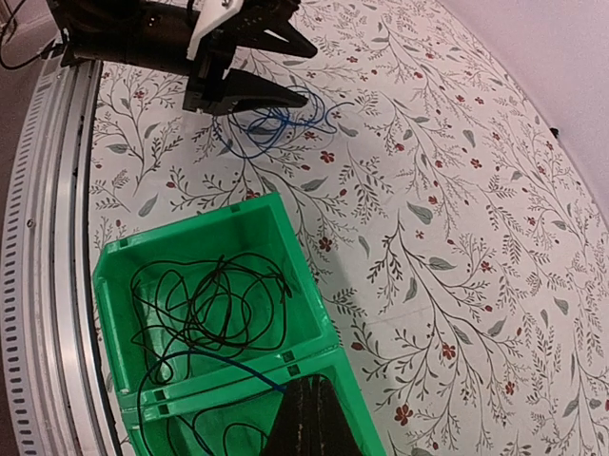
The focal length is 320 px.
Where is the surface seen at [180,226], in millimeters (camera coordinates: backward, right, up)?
(-224, -91, -1)

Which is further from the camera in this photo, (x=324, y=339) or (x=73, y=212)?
(x=73, y=212)

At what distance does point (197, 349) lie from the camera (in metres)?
0.254

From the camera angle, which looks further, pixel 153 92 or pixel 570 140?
pixel 570 140

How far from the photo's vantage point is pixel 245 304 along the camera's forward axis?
0.278 metres

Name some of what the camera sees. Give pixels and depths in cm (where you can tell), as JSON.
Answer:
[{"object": "thin strand", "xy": [253, 370]}, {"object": "blue cable", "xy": [271, 123]}, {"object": "patterned table", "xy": [457, 190], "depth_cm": 35.8}, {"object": "green bins", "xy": [285, 223], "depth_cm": 23.3}]

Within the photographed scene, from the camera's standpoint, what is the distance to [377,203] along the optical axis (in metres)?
0.338

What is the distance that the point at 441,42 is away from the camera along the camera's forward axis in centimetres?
50.2

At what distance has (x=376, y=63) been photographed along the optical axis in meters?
0.444

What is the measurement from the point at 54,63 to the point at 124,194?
36.5 cm

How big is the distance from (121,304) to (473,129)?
0.476 meters

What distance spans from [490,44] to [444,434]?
0.699 metres

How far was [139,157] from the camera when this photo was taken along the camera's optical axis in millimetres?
336

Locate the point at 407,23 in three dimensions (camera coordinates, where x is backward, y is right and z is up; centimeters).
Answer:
(-51.9, 19.6, 38.9)

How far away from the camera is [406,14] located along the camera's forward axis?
536 mm

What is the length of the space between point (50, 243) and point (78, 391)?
162mm

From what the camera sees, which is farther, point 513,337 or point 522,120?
point 522,120

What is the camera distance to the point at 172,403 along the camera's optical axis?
0.561 feet
